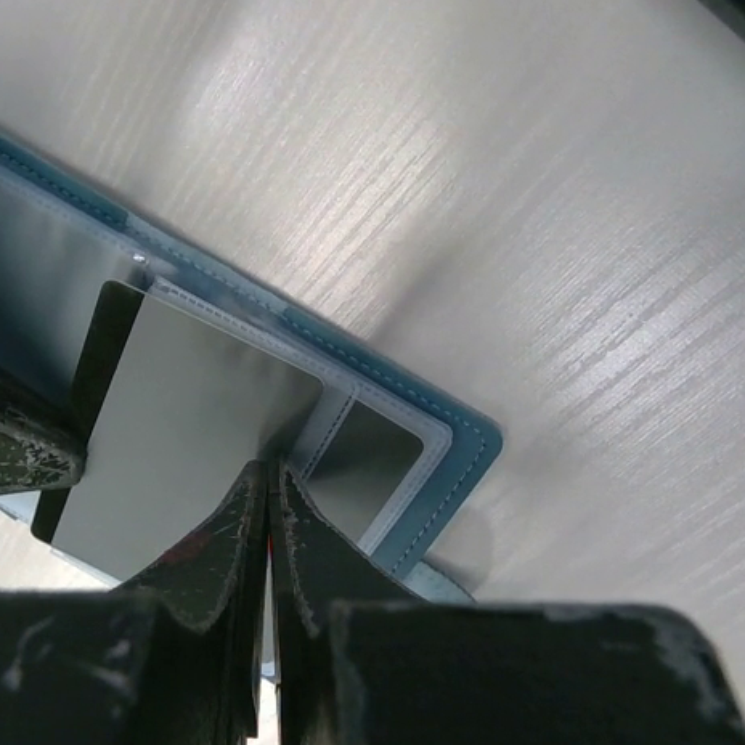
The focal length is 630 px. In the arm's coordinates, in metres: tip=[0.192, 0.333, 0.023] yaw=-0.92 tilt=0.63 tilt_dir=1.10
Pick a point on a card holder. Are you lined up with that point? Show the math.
Card holder: pixel (13, 246)
Where the gripper would land if lowered straight down: (282, 455)
Offset right in the image ≈ -0.065 m
Offset up in the image ≈ 0.050 m
Image right, in the arm's axes = (cos(yaw), sin(yaw)) = (cos(-0.92), sin(-0.92)) = (0.606, -0.796)
Image up, in the arm's axes = (-sin(yaw), cos(yaw)) = (0.796, 0.606)
Move = offset right · image right + offset up · image up = -0.065 · (0.606, -0.796) + 0.050 · (0.796, 0.606) = (0.000, 0.082) m
Goal = tip + move = (0.192, 0.333) + (0.000, 0.082) = (0.192, 0.415) m
Distance to move = √(0.000² + 0.082²) = 0.082 m
Lined up (within 0.02 m)? 0.082 ≥ 0.02, so no
